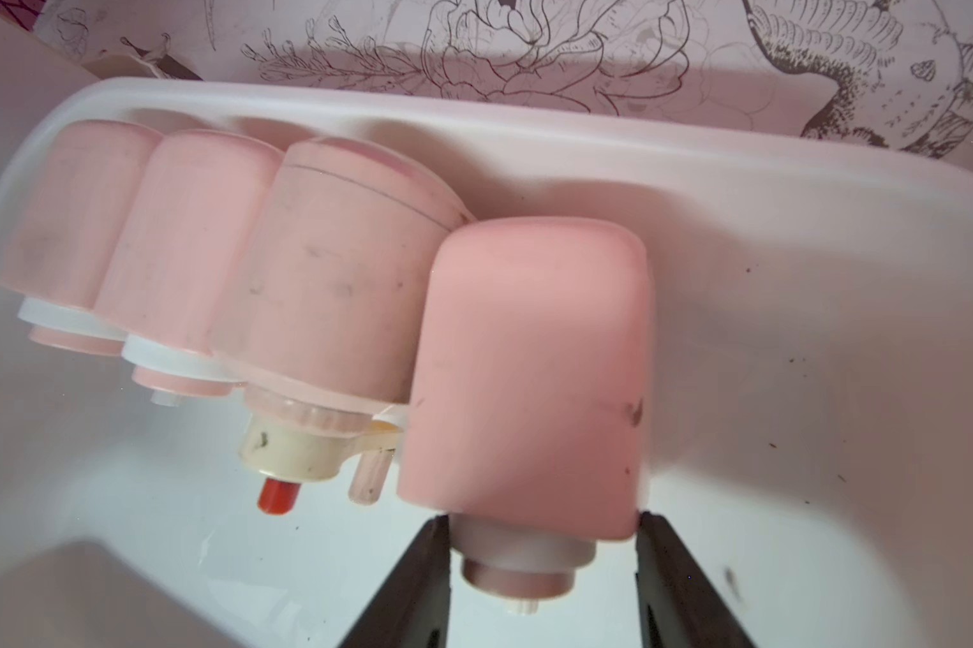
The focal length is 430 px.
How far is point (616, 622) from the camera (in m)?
0.147
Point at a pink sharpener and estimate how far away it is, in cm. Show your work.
Position in the image: (524, 360)
Endpoints: (410, 395), (644, 425)
Apparent span = √((644 - 410)² + (425 - 395)²) = 236 px
True span ≈ 4.7 cm
Distance from the camera = focal length · true span / apparent span = 430 · 4.7 / 236 = 8.6 cm
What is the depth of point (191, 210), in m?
0.128
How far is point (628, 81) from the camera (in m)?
0.197
